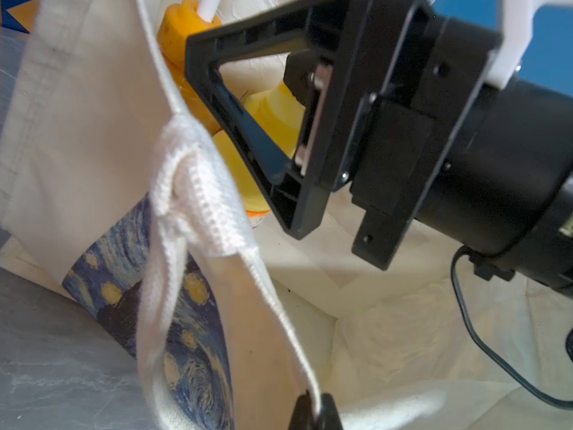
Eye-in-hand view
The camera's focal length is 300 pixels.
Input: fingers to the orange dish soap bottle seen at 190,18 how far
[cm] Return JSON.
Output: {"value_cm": 18.2}
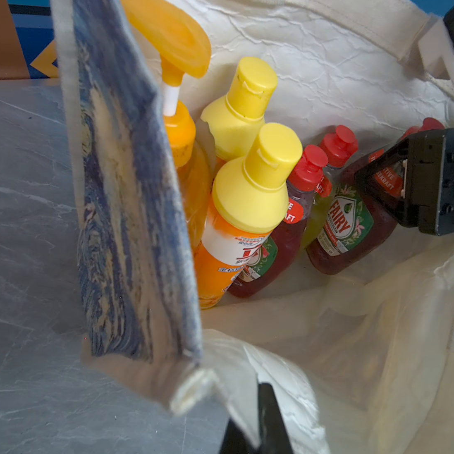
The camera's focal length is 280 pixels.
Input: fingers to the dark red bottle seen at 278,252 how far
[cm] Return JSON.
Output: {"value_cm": 18.9}
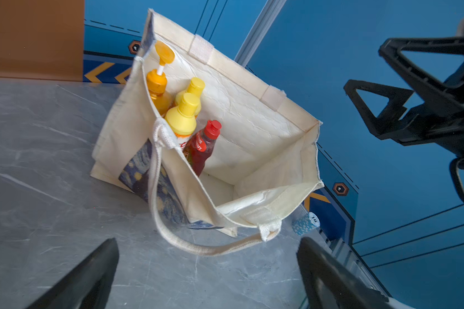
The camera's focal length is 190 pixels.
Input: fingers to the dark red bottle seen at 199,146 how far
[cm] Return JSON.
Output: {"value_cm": 27.4}
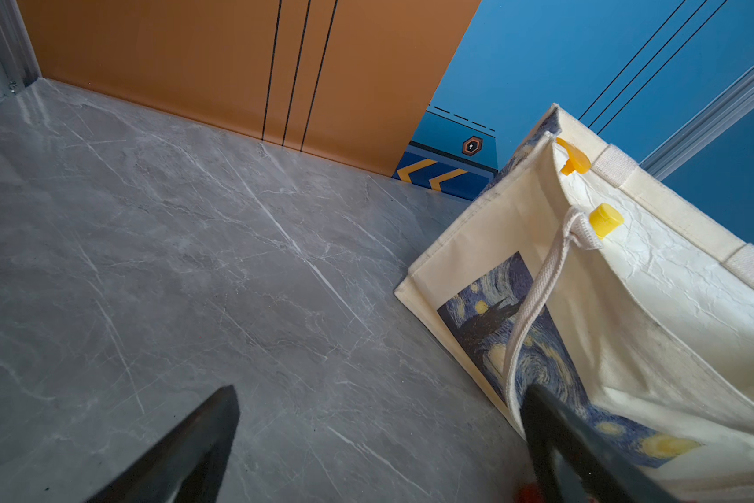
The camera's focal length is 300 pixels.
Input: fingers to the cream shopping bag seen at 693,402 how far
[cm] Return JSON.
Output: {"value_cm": 21.9}
